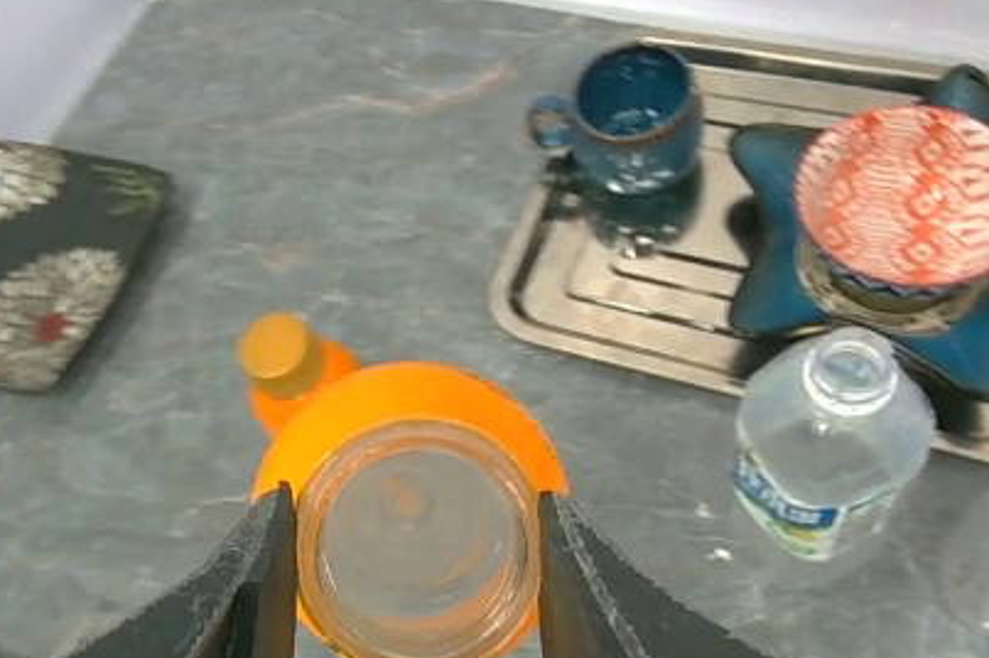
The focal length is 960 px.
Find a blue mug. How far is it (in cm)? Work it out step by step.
Pixel: (627, 123)
Opposite edges: (587, 70), (670, 185)
Size in the image = √((670 - 587)² + (185 - 70)²) = 142 px
Real size ≈ 8.9 cm
Depth = focal length · real size / size in the image = 960 · 8.9 / 142 = 60.2 cm
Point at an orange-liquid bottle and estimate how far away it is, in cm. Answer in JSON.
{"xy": [283, 357], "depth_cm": 48.2}
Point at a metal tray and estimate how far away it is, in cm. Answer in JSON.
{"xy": [644, 308], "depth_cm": 58.0}
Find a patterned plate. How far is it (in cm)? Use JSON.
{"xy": [15, 276], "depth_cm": 70.7}
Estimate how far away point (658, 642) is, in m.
0.09
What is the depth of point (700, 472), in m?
0.53
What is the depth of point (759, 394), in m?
0.38
